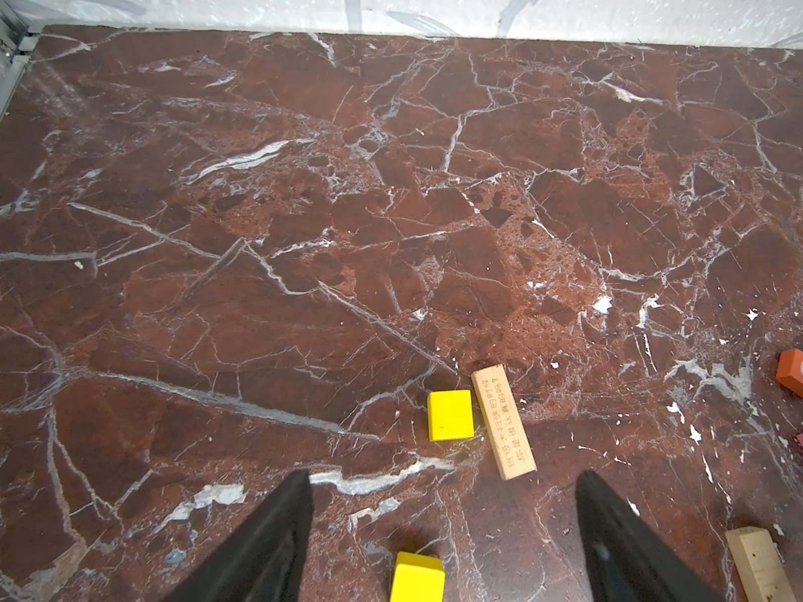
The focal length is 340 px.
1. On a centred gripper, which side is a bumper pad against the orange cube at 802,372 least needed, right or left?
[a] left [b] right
a
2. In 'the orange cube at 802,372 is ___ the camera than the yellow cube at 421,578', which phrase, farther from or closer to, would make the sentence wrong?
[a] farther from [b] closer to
b
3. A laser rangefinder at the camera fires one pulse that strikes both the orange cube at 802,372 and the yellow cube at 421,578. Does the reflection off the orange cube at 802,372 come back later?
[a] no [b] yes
b
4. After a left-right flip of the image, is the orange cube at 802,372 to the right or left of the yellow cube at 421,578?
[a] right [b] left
b
